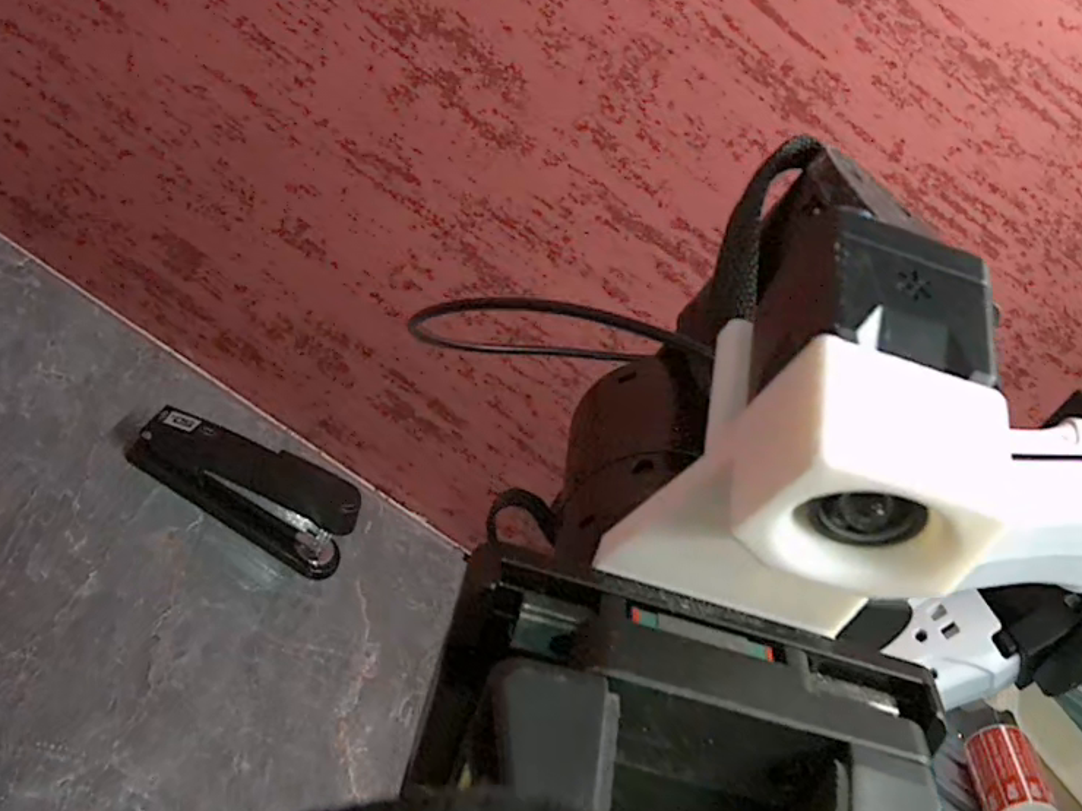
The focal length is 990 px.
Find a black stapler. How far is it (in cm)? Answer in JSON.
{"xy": [256, 488], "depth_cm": 65.4}
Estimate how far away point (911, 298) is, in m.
0.146
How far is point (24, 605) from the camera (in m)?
0.541
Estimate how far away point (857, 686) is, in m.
0.199
